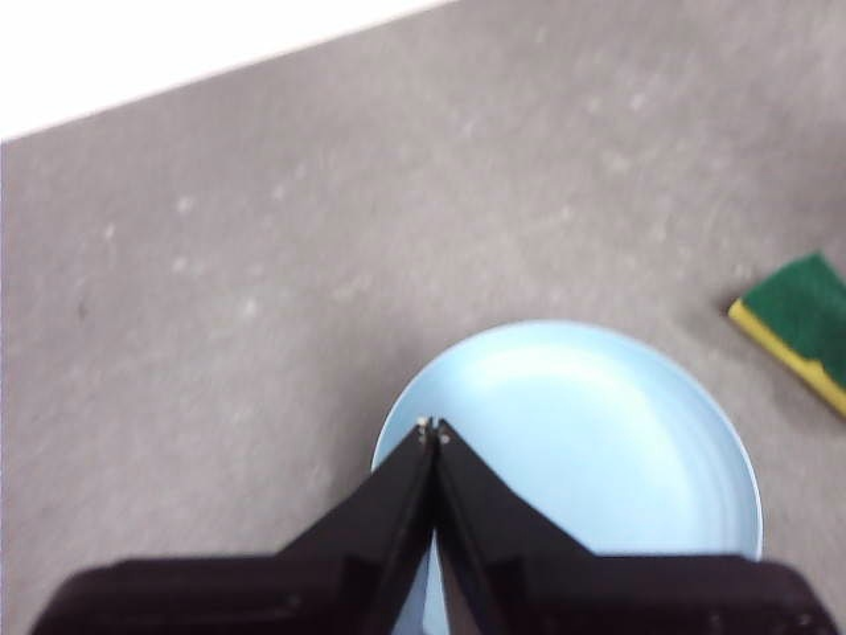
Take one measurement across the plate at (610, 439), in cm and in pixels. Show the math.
Physical size ≈ 19.4 cm
Edge pixels: (421, 371), (759, 501)
Apparent size = sqrt((759 - 421)^2 + (501 - 371)^2) = 362 px
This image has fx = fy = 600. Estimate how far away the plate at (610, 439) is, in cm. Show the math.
Distance = focal length * physical size / apparent size = 600 * 19.4 / 362 = 32.2 cm
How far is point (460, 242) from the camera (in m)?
0.471
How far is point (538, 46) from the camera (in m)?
0.639
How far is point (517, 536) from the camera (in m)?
0.083
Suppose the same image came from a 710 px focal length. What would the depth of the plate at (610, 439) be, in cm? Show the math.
Distance = focal length * physical size / apparent size = 710 * 19.4 / 362 = 38.0 cm
